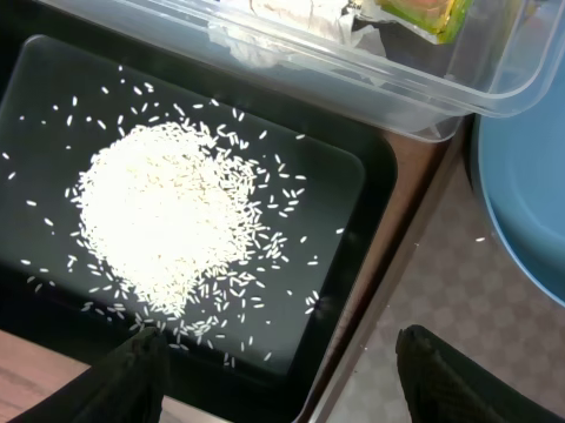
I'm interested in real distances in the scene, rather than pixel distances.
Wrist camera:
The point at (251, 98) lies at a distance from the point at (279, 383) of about 7.6 inches.
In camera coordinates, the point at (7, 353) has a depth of 10.3 inches.
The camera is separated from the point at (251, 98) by 9.9 inches.
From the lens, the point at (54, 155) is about 10.1 inches away.
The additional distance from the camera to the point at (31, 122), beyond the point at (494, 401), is 7.8 inches.
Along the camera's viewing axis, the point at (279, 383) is 10.2 inches out.
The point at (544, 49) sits 5.9 inches from the camera.
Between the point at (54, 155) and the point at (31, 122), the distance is 1.1 inches.
